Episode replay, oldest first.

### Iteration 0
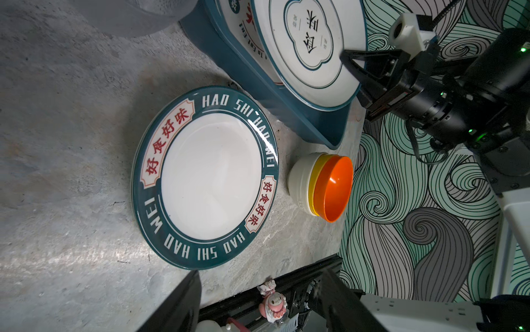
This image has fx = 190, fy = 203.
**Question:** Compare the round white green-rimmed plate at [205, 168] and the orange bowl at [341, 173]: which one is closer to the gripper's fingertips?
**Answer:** the round white green-rimmed plate


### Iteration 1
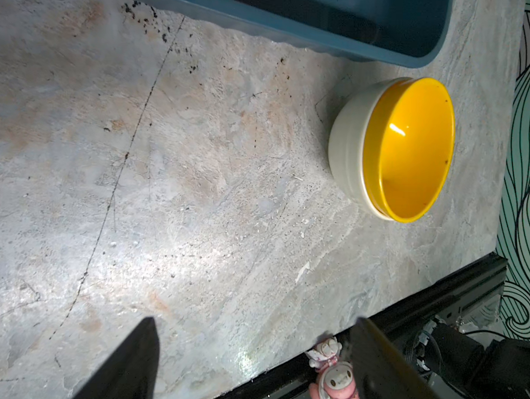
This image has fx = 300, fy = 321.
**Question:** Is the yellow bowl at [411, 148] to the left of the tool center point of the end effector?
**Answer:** no

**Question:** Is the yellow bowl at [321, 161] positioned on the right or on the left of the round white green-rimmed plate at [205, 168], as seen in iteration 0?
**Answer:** right

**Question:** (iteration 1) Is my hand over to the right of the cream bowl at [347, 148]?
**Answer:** no

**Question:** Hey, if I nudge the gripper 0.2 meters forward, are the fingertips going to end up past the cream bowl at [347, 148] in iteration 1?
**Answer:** yes

